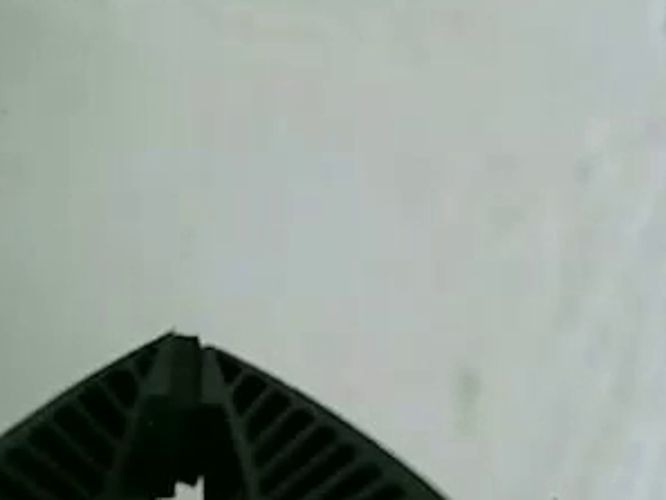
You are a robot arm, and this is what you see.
Tell me how far into the scene point (x=447, y=48) sits, measured from the camera. Answer in centimetres.

21.8 cm

Camera-to-point (x=63, y=353) range, in centimetres?

23.1 cm

Work out how far point (x=63, y=465) is from the camera's viewpoint. Answer in centimetres.

10.6 cm

